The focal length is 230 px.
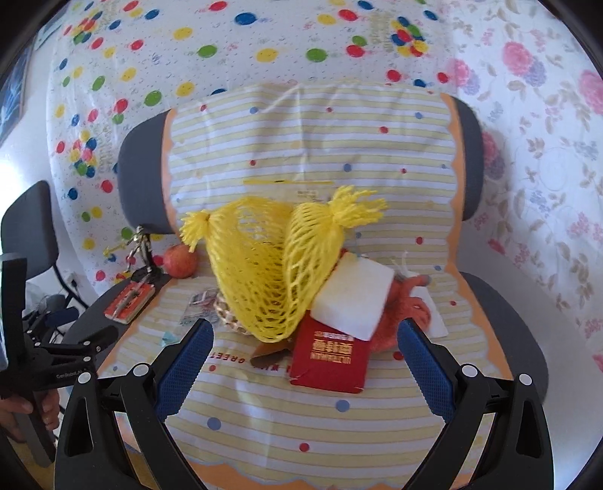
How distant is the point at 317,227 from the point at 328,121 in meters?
0.235

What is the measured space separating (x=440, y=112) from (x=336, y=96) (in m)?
0.197

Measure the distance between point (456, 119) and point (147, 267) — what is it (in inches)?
28.32

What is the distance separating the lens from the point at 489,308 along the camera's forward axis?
0.282 meters

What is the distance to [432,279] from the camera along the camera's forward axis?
377 millimetres

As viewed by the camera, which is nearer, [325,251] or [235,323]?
[325,251]

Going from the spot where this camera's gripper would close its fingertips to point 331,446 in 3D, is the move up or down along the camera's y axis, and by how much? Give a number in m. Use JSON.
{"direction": "down", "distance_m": 0.144}

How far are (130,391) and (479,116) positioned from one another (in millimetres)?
843

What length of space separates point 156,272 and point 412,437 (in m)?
0.545

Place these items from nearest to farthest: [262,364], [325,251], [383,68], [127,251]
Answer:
[325,251]
[262,364]
[383,68]
[127,251]

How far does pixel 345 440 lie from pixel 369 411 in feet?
0.134

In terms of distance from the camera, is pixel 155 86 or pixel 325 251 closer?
pixel 325 251

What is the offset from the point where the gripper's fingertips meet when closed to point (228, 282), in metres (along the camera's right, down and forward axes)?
(-0.072, -0.012, 0.078)

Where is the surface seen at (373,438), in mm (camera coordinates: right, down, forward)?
(68, 178, 168)

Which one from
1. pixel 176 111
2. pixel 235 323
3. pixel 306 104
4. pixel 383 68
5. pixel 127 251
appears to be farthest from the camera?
pixel 127 251

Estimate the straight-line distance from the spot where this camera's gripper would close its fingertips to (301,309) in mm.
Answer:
89

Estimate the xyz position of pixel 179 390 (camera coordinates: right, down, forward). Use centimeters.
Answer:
(-4.8, 5.2, 7.0)

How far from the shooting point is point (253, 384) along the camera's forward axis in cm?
22.1

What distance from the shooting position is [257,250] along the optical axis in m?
0.247

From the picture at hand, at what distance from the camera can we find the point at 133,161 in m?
0.388

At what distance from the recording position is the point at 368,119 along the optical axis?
0.334m

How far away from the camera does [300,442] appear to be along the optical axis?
170 millimetres

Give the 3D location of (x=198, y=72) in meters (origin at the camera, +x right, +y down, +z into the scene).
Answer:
(-0.257, -0.451, 0.388)

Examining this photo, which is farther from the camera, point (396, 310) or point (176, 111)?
point (176, 111)

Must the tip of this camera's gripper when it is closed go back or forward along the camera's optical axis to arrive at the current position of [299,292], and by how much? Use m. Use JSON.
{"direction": "forward", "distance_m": 0.082}

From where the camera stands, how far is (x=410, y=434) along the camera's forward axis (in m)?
0.163

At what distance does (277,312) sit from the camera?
0.745 ft
